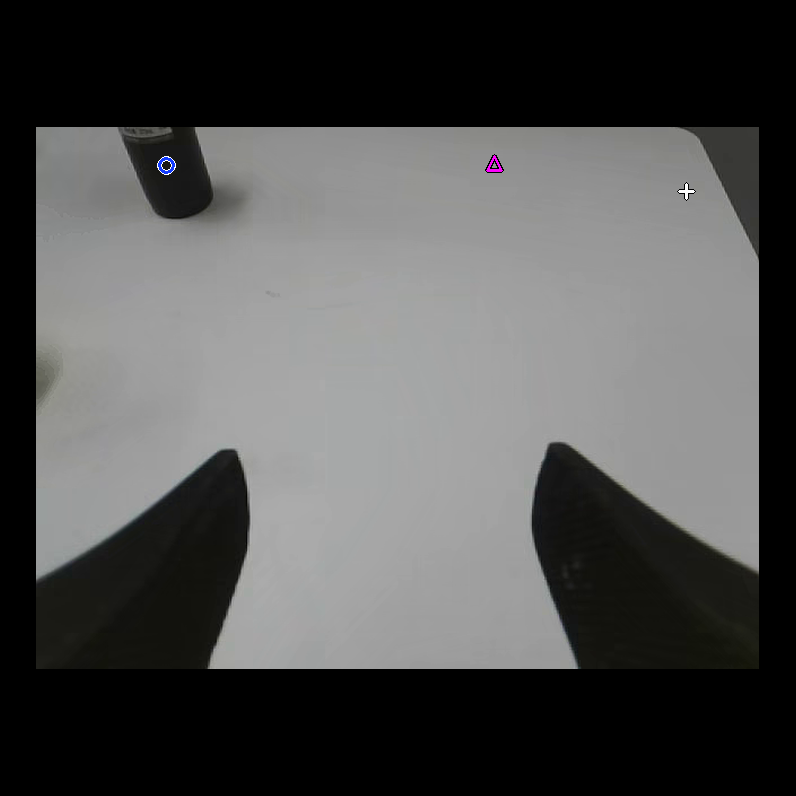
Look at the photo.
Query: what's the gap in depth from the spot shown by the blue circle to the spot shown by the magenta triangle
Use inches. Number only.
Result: 3.6
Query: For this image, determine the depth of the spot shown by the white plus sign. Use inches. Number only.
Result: 20.7
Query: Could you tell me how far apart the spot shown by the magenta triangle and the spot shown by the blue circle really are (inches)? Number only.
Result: 12.0
